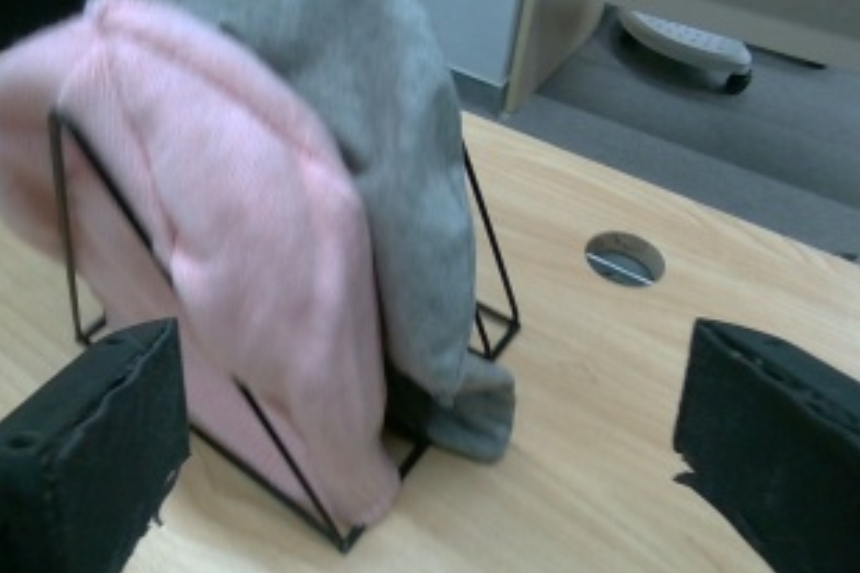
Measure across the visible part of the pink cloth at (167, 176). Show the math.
Real size ≈ 15.7 cm
Endpoints: (33, 36), (383, 402)
Apparent size = √((383 - 33)² + (402 - 36)²) = 506 px
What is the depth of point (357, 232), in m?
0.19
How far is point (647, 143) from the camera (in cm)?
146.3
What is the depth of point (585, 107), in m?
1.56
